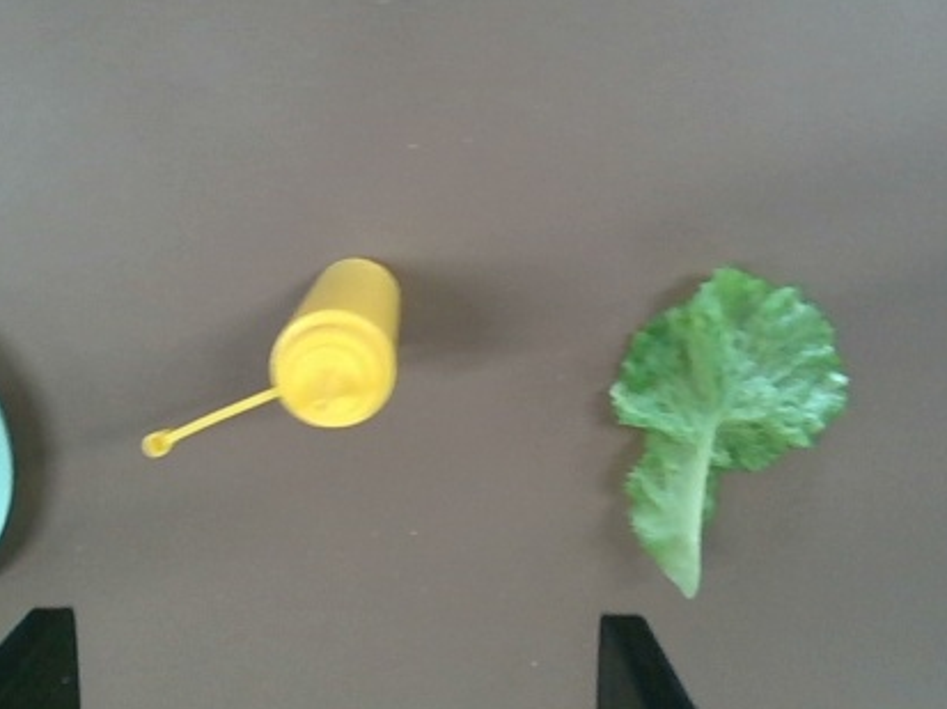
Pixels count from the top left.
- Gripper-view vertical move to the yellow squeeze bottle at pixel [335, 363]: up
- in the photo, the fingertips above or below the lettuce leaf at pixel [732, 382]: below
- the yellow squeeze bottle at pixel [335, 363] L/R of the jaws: left
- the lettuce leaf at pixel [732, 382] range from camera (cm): 47
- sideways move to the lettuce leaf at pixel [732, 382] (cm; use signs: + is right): +19
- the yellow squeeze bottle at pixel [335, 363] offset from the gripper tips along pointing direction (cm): 18
